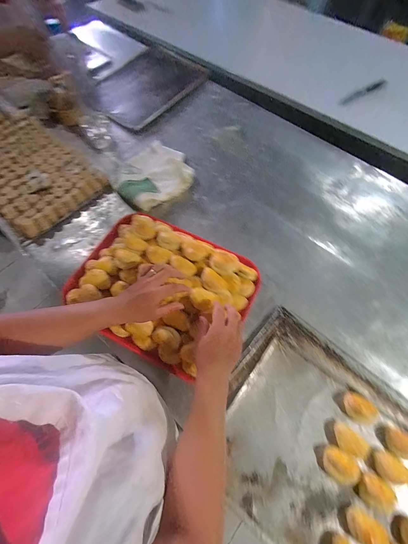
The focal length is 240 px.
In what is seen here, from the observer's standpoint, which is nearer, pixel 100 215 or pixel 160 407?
pixel 160 407

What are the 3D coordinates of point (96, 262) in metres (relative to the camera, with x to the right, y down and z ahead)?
(-0.275, -0.024, 0.606)

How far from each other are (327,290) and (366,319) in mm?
117

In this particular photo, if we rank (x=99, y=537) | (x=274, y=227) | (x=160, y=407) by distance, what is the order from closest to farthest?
(x=99, y=537) < (x=160, y=407) < (x=274, y=227)

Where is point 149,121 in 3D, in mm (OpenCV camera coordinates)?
(-208, -570, 900)

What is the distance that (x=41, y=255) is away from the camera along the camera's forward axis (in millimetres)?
685

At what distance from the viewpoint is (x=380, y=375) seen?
553mm

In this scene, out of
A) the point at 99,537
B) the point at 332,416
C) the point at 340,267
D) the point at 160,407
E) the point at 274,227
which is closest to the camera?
the point at 99,537

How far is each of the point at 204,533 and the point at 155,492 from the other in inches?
3.74

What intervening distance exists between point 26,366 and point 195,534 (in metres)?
0.30

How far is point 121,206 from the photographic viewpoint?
0.76 meters

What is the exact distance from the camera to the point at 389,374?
554 mm

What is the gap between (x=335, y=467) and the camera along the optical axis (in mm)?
458

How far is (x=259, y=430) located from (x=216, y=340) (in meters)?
0.23

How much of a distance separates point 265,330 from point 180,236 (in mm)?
324

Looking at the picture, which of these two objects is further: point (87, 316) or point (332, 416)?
point (332, 416)

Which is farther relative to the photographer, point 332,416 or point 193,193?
point 193,193

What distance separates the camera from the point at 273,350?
56.2cm

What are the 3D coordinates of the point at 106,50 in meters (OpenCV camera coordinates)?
(-0.456, -1.040, 1.116)

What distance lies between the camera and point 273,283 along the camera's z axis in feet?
2.16

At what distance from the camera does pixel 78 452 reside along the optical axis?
0.20 m

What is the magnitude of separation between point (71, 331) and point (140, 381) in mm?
153

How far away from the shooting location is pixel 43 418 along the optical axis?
0.22m
